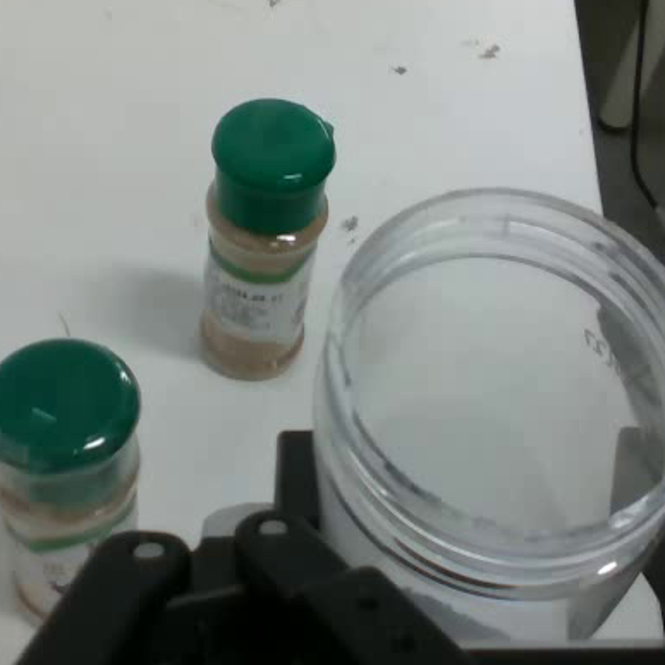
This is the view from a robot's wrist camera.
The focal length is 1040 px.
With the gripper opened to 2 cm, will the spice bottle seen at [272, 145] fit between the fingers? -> nope
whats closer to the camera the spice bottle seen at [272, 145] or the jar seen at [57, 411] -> The jar is closest.
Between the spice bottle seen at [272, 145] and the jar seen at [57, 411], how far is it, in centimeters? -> approx 10.6 cm
